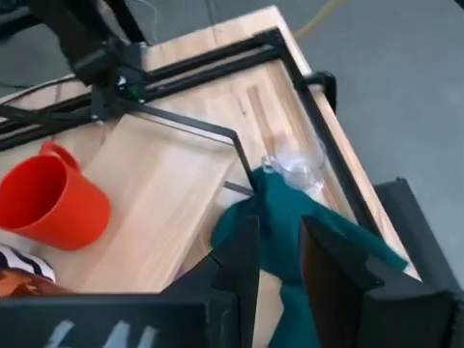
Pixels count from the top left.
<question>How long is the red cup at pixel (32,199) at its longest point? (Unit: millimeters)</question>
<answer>112 mm</answer>
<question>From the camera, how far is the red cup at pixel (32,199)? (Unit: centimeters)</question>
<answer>34.5 cm</answer>
